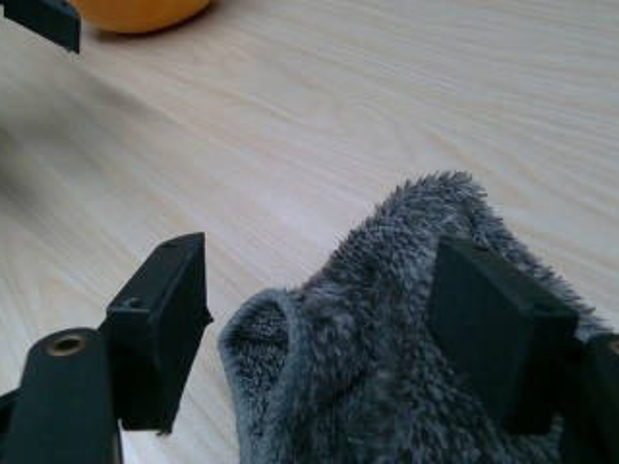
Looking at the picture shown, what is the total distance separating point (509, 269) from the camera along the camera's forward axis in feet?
0.27

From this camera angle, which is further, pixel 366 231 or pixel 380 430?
pixel 366 231

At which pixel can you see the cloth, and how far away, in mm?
(382, 319), 130 mm

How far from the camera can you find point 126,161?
0.23m

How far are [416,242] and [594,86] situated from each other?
181 mm

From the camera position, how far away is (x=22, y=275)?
18.6cm

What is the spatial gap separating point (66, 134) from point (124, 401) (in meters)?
0.24

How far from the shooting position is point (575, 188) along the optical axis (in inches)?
7.61

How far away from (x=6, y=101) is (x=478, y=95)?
32.3 centimetres

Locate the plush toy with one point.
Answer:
(140, 14)

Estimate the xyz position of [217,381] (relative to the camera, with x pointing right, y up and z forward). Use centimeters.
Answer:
(-3.3, -5.4, 14.9)

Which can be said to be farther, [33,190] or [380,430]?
[33,190]

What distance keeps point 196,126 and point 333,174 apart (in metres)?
0.10

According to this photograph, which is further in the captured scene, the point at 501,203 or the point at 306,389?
the point at 501,203

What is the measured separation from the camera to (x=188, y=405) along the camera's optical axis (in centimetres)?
14.4

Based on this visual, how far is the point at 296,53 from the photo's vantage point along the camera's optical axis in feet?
0.96

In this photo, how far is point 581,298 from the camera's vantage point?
6.28 inches

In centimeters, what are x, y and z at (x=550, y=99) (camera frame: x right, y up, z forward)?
(12.9, 7.1, 23.5)

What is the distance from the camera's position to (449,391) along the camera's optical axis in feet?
0.30
